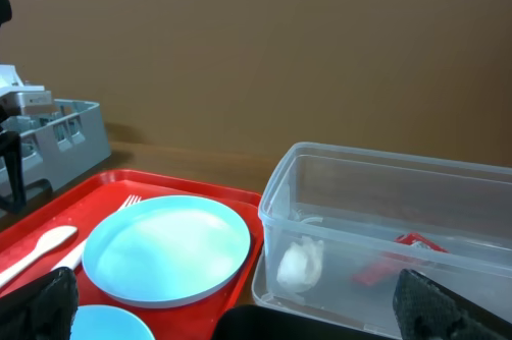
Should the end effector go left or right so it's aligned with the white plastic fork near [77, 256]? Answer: Left
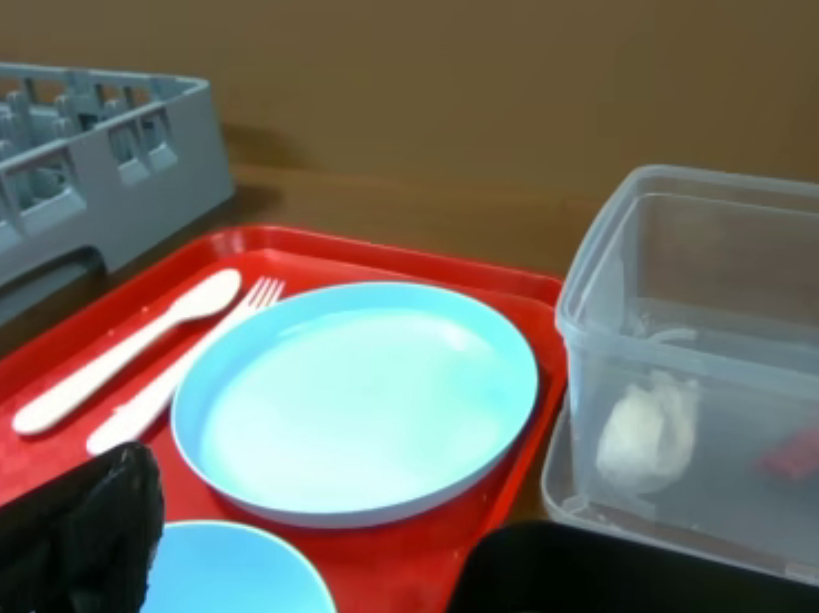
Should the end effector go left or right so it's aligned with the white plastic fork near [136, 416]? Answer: Left
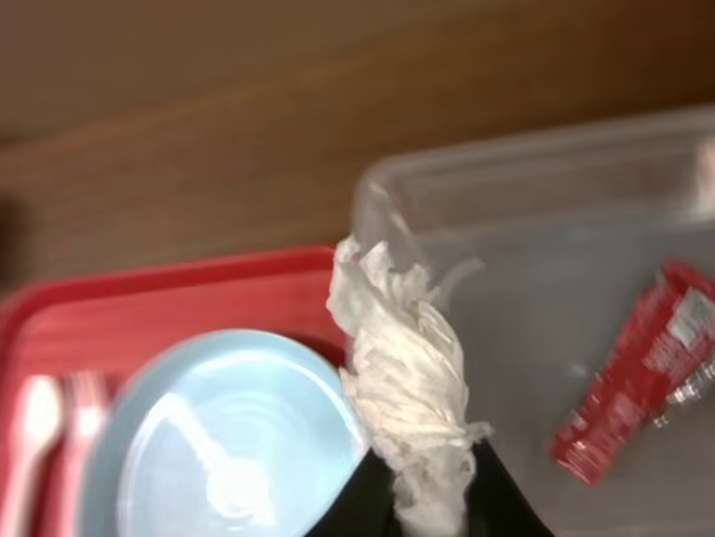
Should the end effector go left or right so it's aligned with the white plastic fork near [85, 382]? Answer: Left
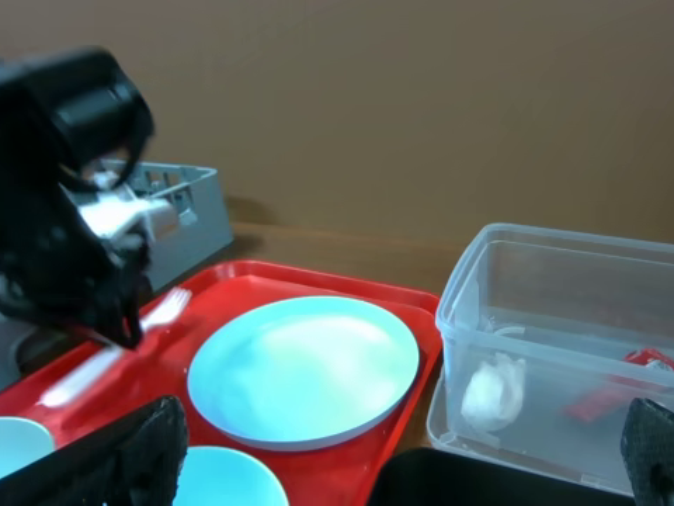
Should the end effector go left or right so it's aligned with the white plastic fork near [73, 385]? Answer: Left
